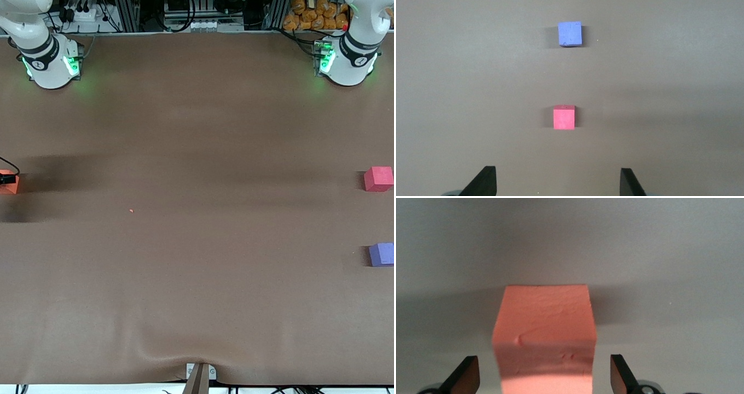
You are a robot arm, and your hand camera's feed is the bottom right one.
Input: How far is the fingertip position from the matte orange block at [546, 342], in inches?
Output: 1.6
